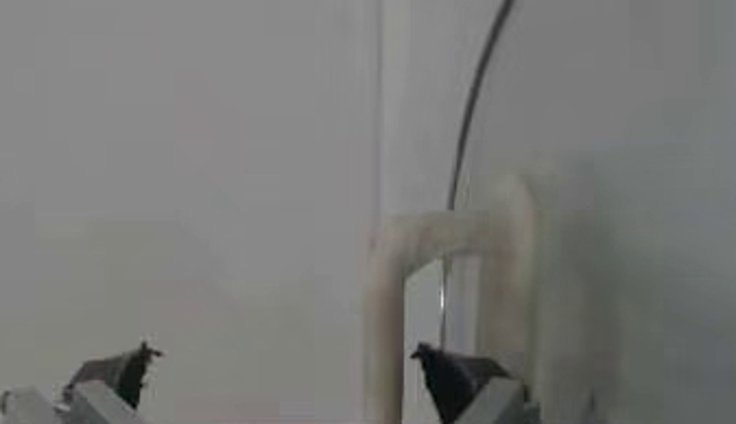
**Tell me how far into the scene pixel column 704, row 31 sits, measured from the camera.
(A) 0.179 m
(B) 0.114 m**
A

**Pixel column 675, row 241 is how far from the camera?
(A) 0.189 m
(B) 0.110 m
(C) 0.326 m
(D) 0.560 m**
A

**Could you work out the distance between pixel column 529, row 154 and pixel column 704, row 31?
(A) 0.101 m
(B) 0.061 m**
A

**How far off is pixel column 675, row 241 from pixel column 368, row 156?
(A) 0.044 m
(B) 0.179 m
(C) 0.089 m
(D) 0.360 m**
D

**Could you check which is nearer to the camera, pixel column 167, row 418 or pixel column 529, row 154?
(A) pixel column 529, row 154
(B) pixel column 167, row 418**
A

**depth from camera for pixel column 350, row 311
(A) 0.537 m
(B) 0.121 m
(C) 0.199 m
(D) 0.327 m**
A

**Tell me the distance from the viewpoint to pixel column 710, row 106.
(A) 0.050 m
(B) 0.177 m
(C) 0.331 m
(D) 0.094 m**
B

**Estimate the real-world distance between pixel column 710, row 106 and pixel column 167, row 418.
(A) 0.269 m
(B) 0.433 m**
B

